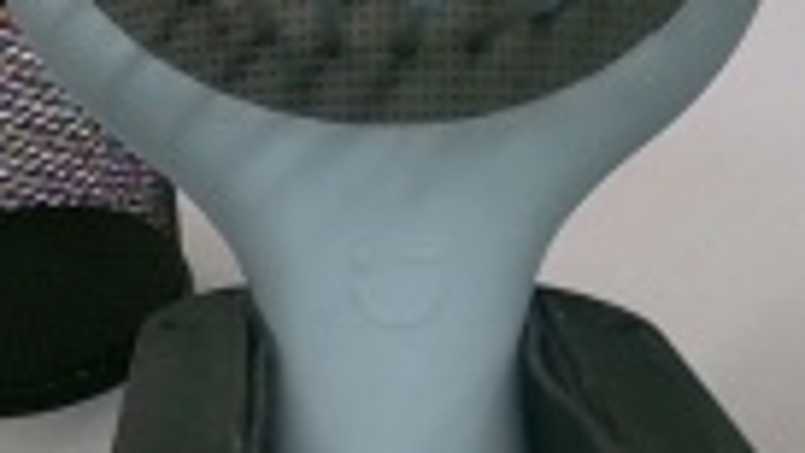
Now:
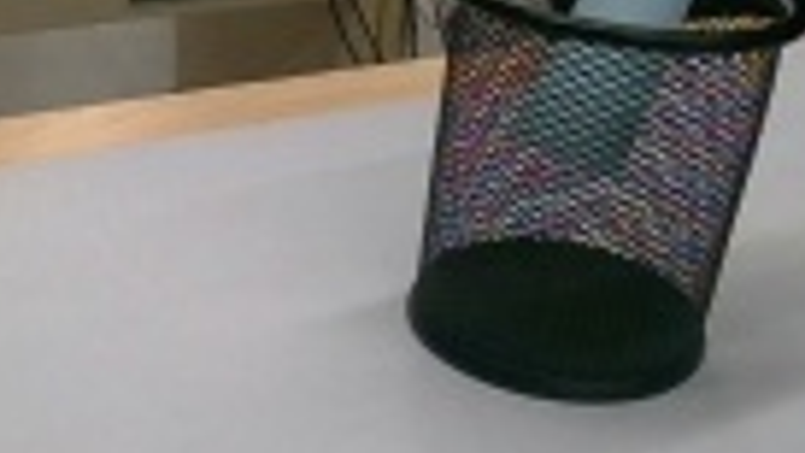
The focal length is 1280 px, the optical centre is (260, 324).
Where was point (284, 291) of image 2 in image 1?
out of view
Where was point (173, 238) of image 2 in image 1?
out of view
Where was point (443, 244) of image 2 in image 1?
out of view
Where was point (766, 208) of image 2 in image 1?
hidden
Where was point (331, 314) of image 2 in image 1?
out of view
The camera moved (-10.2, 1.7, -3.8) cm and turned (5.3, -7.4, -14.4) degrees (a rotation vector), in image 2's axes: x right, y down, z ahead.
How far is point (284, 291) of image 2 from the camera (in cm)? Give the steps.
Same point in image 1: out of view, so can't triangulate
Estimated depth ~ 37.4 cm
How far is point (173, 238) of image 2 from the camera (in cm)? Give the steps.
Same point in image 1: out of view, so can't triangulate
Estimated depth ~ 40.1 cm
